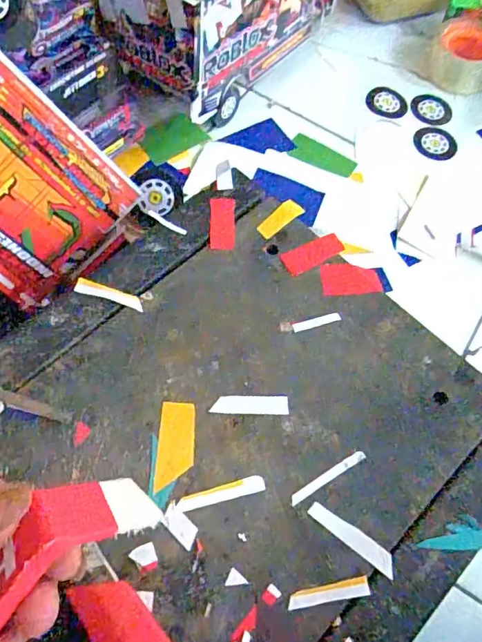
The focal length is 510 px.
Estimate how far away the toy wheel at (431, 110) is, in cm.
68.8
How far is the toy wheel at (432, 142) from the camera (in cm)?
66.2
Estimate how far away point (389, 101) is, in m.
0.684
